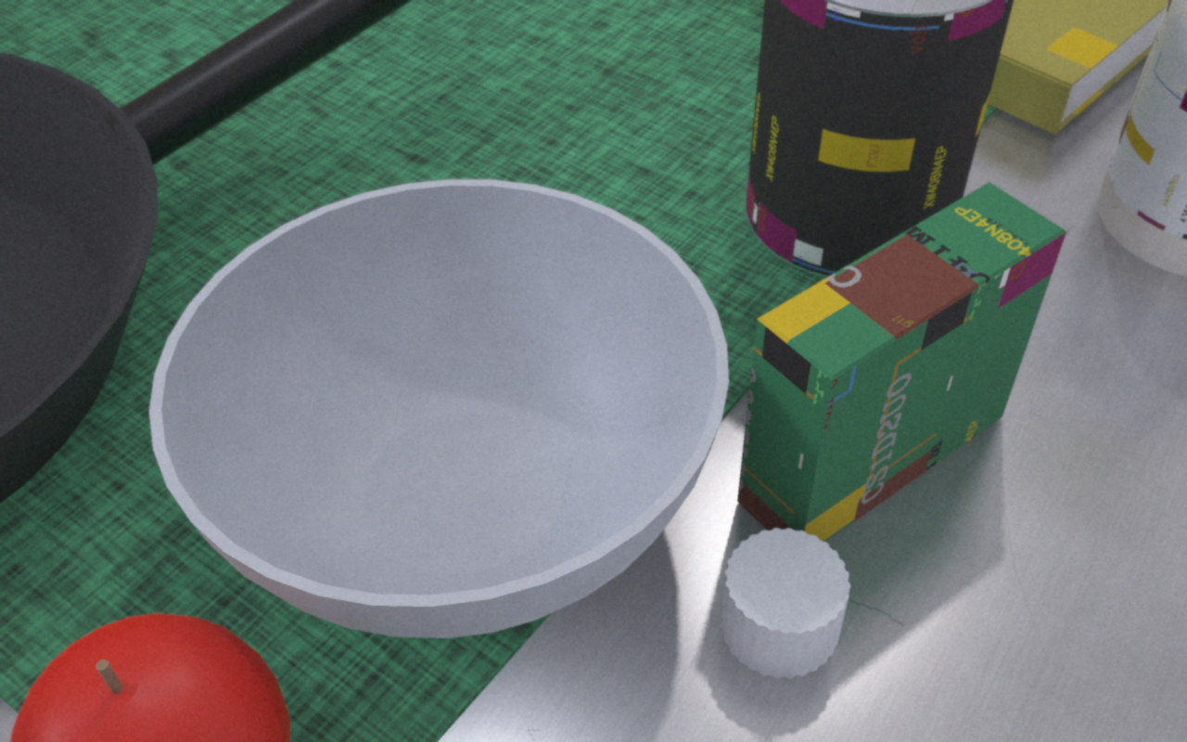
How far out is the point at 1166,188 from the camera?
16.15 inches

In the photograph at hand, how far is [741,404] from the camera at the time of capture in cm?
39.0

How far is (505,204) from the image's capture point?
1.218ft

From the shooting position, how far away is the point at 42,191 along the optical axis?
1.489 ft

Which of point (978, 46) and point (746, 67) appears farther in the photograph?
point (746, 67)

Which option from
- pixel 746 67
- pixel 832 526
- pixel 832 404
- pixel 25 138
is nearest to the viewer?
pixel 832 404

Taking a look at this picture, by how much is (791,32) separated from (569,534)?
16.2 centimetres

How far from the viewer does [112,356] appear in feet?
1.271

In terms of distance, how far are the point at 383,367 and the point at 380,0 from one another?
151 mm

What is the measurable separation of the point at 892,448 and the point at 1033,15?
0.242 meters

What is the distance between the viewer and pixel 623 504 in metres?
0.345

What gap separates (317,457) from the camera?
1.194ft

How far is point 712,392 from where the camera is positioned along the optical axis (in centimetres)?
31.8

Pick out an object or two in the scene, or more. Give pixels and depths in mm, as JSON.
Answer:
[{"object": "box", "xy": [892, 363], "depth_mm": 308}, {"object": "cap", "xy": [784, 602], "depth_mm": 315}]

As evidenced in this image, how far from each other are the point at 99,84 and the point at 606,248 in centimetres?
26.8

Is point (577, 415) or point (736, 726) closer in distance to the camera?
point (736, 726)

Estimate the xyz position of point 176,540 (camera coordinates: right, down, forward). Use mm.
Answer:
(-120, 49, 356)

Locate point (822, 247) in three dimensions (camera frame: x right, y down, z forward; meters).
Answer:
(0.076, -0.041, 0.411)
